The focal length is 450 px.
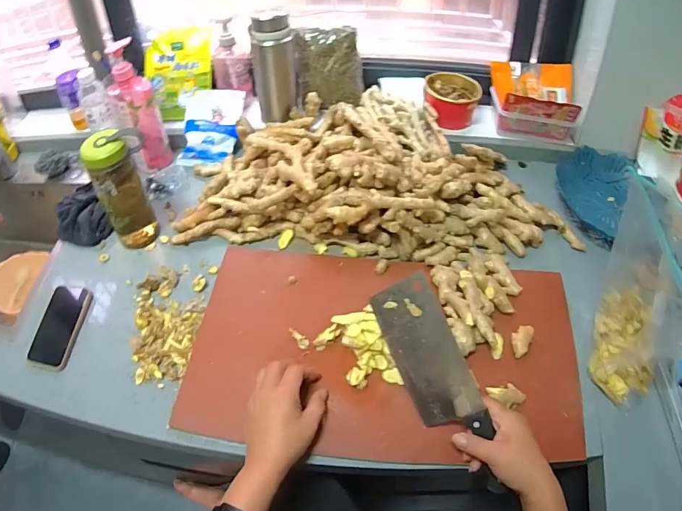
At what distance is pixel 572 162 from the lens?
80.5 cm

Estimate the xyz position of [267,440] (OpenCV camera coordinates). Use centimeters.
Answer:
(-7.3, 20.4, 45.7)

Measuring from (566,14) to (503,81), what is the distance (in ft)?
0.698

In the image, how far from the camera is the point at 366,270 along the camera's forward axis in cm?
66.5

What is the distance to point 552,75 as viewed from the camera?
32.88 inches

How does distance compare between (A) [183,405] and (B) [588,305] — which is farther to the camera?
(B) [588,305]

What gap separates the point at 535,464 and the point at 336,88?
2.409 feet

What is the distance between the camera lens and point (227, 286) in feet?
2.115

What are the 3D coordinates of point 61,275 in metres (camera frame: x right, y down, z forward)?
(-0.466, 0.041, 0.650)

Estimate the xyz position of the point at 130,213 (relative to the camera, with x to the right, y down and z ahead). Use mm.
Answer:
(-329, -64, 646)

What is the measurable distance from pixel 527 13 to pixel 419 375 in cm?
72.9

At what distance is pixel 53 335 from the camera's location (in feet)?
1.893

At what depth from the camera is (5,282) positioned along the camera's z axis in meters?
0.837

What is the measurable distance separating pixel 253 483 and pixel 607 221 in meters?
0.734

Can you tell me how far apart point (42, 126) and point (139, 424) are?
2.672 ft

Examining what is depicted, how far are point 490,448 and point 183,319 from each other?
1.454 feet

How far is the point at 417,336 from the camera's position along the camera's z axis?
0.509m

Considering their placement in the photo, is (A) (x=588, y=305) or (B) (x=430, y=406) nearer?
(B) (x=430, y=406)

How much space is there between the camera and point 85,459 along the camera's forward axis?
46.48 inches

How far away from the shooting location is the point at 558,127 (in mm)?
835
